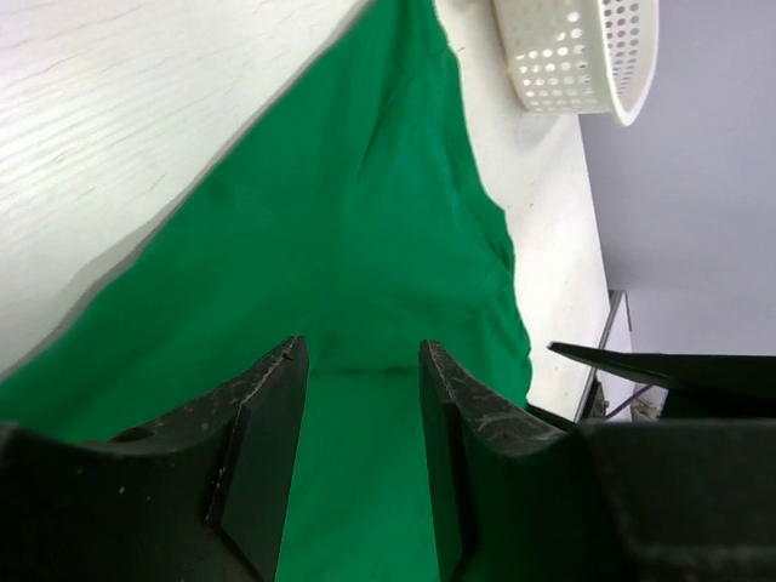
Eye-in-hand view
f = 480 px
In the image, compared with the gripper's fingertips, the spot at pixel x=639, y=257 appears higher.
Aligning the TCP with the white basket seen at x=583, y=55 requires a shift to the right.
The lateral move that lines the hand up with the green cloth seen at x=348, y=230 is 1.1 centimeters to the left.
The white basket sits 35.4 centimeters from the camera.
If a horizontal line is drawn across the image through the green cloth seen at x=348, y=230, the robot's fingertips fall below it.
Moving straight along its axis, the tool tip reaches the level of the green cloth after 10.1 centimeters.
